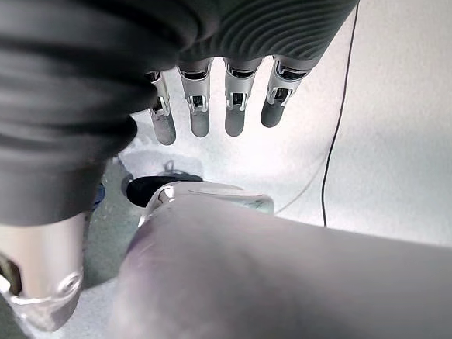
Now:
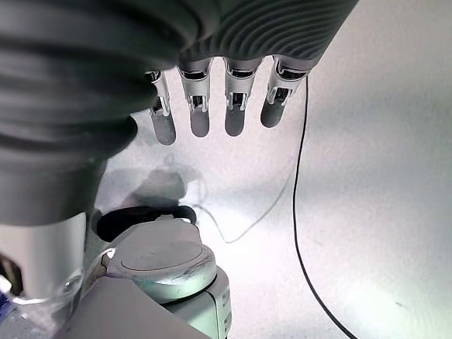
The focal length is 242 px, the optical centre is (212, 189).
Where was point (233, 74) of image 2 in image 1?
on the gripper
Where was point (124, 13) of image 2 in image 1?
on the gripper
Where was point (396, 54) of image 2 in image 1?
[436, 71]
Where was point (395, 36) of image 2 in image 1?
[437, 53]
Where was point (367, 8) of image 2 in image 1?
[411, 24]
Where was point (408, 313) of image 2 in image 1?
hidden
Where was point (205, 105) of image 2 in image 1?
on the gripper
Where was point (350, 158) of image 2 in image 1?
[379, 163]
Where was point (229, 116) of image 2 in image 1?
on the gripper
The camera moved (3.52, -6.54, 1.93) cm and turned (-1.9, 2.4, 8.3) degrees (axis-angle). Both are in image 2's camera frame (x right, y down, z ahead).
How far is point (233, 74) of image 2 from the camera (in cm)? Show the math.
Same point in image 1: it moves with the camera, so can't triangulate
Depth ≈ 13.5 cm
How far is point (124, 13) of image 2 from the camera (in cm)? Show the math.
Same point in image 1: it moves with the camera, so can't triangulate
Depth ≈ 4.2 cm
